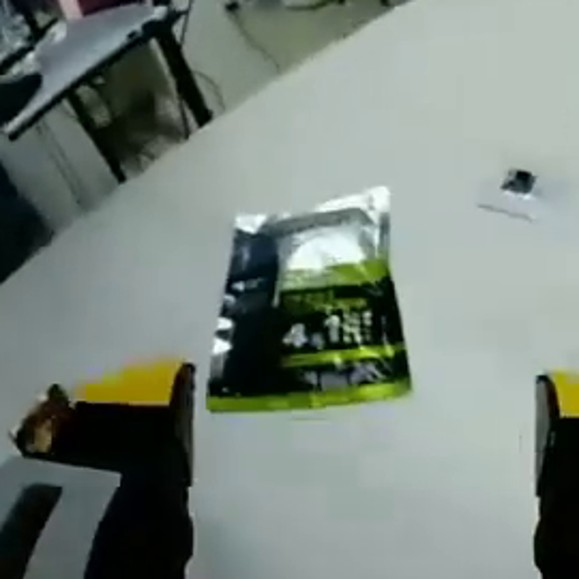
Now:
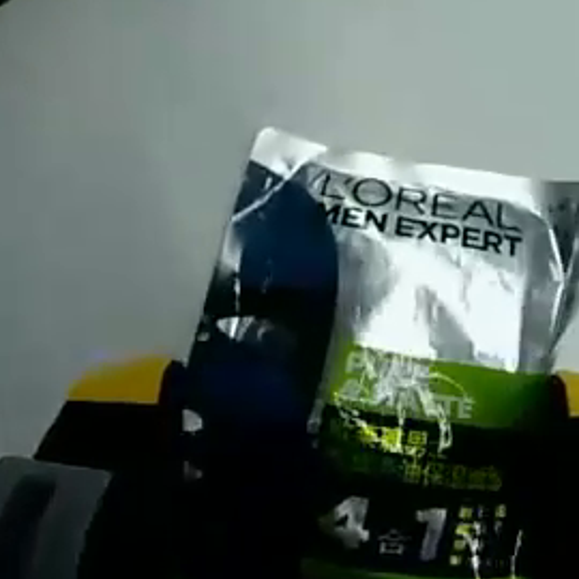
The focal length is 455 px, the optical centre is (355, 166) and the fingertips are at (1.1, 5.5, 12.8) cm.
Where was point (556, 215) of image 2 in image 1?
[368, 202]
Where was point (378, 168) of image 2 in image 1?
[288, 215]
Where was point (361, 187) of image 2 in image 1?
[283, 223]
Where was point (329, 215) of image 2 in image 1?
[272, 237]
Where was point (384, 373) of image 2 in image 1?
[302, 276]
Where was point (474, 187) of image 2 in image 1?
[330, 207]
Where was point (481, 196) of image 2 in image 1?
[332, 210]
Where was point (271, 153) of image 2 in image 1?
[244, 224]
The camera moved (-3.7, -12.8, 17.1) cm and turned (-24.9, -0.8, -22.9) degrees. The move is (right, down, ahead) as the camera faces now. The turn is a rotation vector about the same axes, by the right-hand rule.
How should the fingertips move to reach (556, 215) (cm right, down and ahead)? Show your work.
In image 1: (368, 202)
Lens distortion: significant, but it mostly cancels in the depth
Without the rotation = (368, 202) rotated by (24.9, 0.8, 22.9) degrees = (401, 7)
Disparity in y = 7 - 215 = -208 px
Pixels from centre = 7 - 166 = -159 px
Depth = (focal length * move down - pixels from centre * move ahead) / disparity = (455 * (-12.8) - (-159) * 17.1) / (-208) = (-5824 - (-2718.9)) / (-208) = -3105.1 / (-208) = 14.9 cm
Right of the camera ~ 7.1 cm
Down from the camera ~ 1.7 cm
Offset = (right, down, depth) - fingertips = (7.1, 1.7, 14.9) - (1.1, 5.5, 12.8) = (6.0, -3.8, 2.1) cm
If I closed now, would that point be between the fingertips? no
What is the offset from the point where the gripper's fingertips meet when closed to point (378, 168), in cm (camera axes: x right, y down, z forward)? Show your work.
In image 1: (288, 215)
Lens distortion: small
Without the rotation = (288, 215) rotated by (24.9, 0.8, 22.9) degrees = (317, -14)
Disparity in y = -14 - 168 = -182 px
Pixels from centre = -14 - 166 = -180 px
Depth = (focal length * move down - pixels from centre * move ahead) / disparity = (455 * (-12.8) - (-180) * 17.1) / (-182) = (-5824 - (-3078)) / (-182) = -2746 / (-182) = 15.1 cm
Right of the camera = (x - centre x) * depth / focal length = (378 - 355) * 15.1 / 455 = 0.8 cm
Down from the camera = (y - centre y) * depth / focal length = (168 - 166) * 15.1 / 455 = 0.1 cm
Offset = (right, down, depth) - fingertips = (0.8, 0.1, 15.1) - (1.1, 5.5, 12.8) = (-0.3, -5.4, 2.3) cm
If I closed now, would that point be between the fingertips? no
